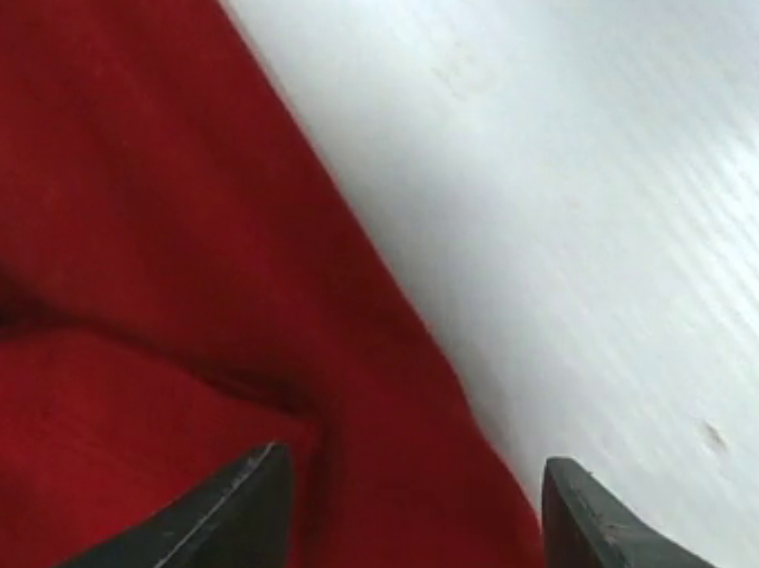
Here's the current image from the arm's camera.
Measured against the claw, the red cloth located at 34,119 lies left.
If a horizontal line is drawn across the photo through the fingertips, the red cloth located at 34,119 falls above it.
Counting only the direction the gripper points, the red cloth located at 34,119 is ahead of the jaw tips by 6.7 cm.
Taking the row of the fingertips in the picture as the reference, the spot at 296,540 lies below it.
